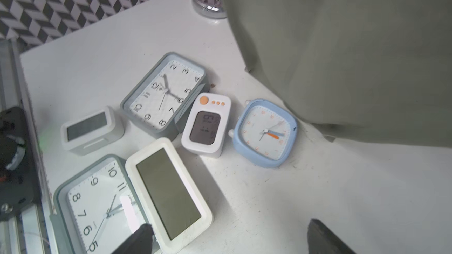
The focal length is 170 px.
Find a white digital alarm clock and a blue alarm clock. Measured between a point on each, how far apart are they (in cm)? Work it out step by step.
White digital alarm clock: at (87, 133), depth ≈ 28.7 cm
Blue alarm clock: at (264, 133), depth ≈ 29.1 cm
Difference across the image ≈ 29.2 cm
Depth difference = 29.1 - 28.7 = 0.4 cm
Total distance = √(difference across the image² + depth difference²) = √(29.2² + 0.4²) = 29.2 cm
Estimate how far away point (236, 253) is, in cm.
24.7
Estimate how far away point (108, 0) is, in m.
0.46
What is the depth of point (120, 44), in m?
0.42
